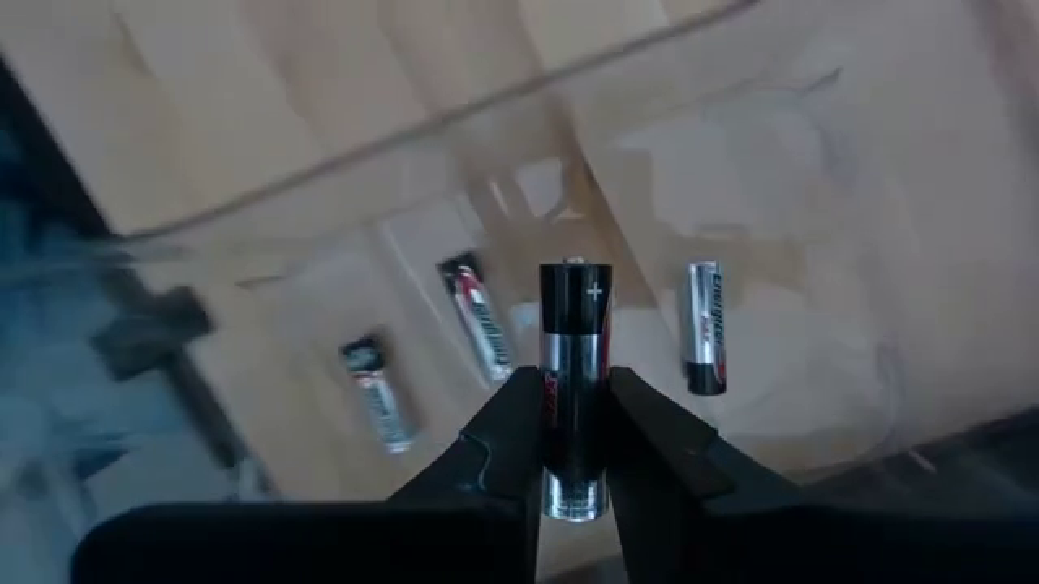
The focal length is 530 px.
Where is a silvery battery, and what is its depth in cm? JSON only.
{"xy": [460, 270], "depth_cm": 20.6}
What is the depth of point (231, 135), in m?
0.22
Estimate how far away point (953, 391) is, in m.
0.19
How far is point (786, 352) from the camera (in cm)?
19.2
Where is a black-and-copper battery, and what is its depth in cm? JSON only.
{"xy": [575, 281], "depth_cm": 9.2}
